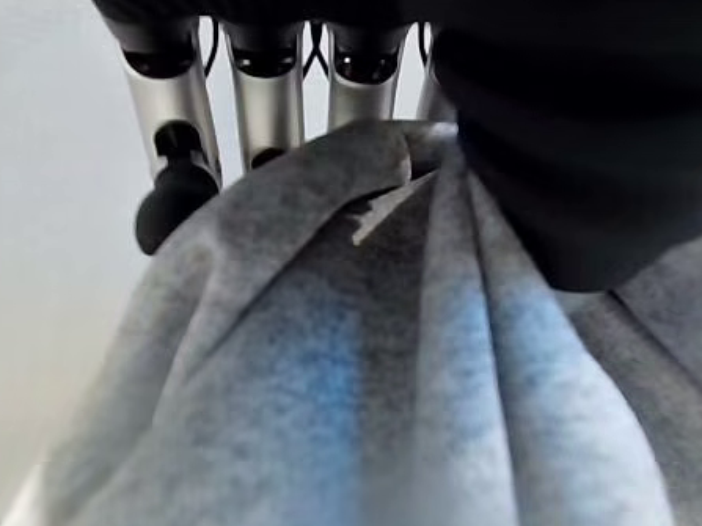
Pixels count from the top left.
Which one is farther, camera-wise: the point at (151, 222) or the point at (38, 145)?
the point at (38, 145)
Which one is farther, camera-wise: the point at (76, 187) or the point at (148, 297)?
the point at (76, 187)
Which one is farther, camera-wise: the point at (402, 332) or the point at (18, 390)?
the point at (18, 390)
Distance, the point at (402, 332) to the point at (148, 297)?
~41 mm
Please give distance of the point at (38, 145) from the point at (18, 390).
~227 mm
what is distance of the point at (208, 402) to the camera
~64 mm
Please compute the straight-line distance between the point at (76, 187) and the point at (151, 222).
~363 mm
